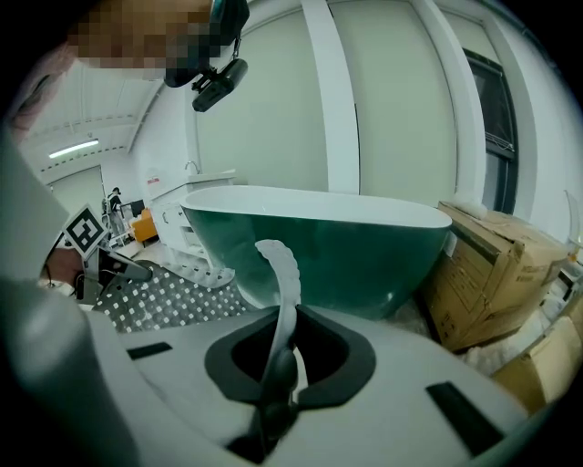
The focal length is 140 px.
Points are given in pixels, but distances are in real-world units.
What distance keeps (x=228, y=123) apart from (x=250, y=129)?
329 mm

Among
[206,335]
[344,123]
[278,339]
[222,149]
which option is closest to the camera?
[206,335]

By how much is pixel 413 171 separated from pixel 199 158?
2.205 metres

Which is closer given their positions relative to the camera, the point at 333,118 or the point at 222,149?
the point at 333,118

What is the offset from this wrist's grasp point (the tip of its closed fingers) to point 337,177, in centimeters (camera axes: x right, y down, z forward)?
(30.5, -44.7, 76.5)

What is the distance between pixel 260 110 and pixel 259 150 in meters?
0.387

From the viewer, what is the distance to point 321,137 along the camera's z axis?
0.944 meters

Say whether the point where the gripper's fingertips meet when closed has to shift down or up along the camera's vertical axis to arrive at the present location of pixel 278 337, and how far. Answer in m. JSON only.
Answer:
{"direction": "down", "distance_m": 0.020}

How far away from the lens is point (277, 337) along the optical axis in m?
0.085

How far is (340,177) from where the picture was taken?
0.866m

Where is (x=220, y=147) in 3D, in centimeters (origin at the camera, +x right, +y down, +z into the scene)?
(-79.2, -95.6, 124.2)

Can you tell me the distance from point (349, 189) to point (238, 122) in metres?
1.257

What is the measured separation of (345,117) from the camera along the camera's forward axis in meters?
0.707

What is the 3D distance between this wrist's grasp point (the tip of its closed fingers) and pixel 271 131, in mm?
1364

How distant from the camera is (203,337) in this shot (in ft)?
0.165

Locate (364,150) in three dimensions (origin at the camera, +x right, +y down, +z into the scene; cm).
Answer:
(49.8, -59.7, 81.0)

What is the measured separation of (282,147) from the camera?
3.499 feet

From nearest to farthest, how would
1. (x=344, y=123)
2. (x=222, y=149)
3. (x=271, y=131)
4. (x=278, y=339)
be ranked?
(x=278, y=339), (x=344, y=123), (x=271, y=131), (x=222, y=149)

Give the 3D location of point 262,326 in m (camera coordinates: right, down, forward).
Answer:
(-0.018, 0.054, 0.072)

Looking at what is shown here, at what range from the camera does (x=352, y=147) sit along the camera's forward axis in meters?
0.768

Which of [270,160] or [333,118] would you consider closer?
[333,118]

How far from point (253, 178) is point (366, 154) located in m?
1.007

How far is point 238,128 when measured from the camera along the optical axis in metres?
1.114

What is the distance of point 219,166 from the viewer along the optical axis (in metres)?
1.330

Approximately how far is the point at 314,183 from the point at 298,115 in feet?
1.983

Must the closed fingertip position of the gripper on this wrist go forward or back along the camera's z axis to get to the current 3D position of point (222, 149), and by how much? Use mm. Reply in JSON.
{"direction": "forward", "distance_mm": 1136}

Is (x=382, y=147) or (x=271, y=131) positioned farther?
(x=271, y=131)
